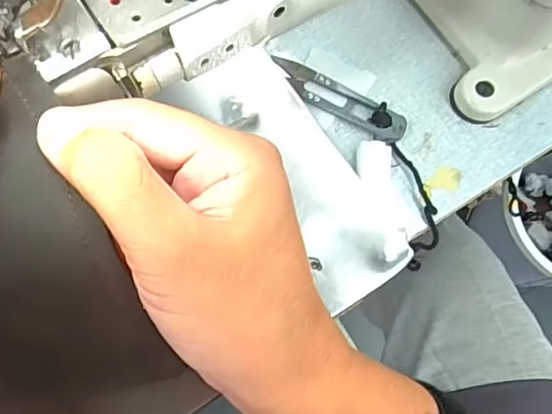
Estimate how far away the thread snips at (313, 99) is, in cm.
35.0
